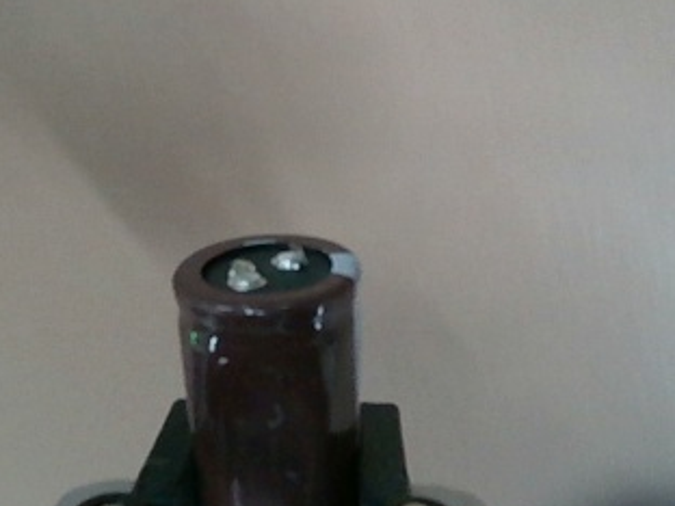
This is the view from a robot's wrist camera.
Q1. In terms of distance to the camera, which is greater: pixel 40,433 or the dark brown electrolytic capacitor at pixel 271,416? Return JSON.
A1. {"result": "pixel 40,433"}

Q2. Depth to pixel 202,85, please. In millimetres, please. Return JSON.
A2. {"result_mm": 212}

Q3. Checking: how far is pixel 20,16 from my camera right now in millimetres? Return JSON.
A3. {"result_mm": 209}

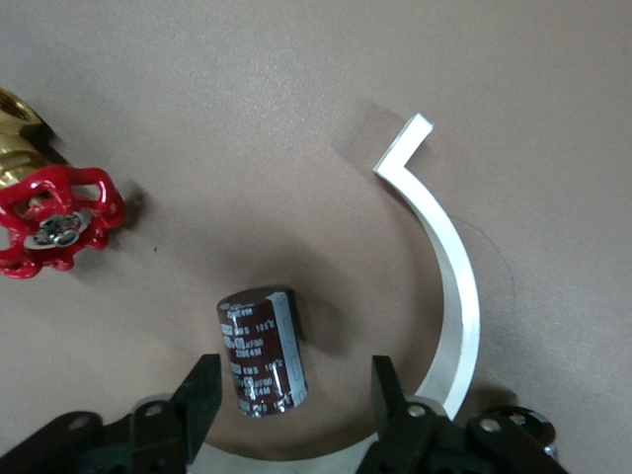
Q4. Depth to the white curved bracket at pixel 451,295, please. In millimetres, please. Return JSON.
A4. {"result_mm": 159}

Q5. Checking: how far is the electrolytic capacitor at pixel 262,351 from my camera right now in millimetres? Return JSON.
A5. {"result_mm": 149}

